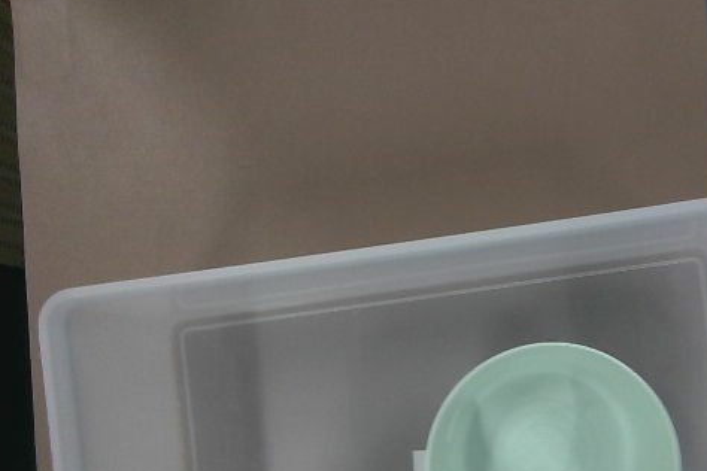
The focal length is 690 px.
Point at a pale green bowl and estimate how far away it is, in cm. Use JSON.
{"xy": [552, 456], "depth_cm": 37.0}
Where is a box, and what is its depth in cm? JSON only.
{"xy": [240, 412], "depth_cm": 38.0}
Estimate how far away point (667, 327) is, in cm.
37.2
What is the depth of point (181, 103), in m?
0.393
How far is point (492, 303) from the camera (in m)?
0.378
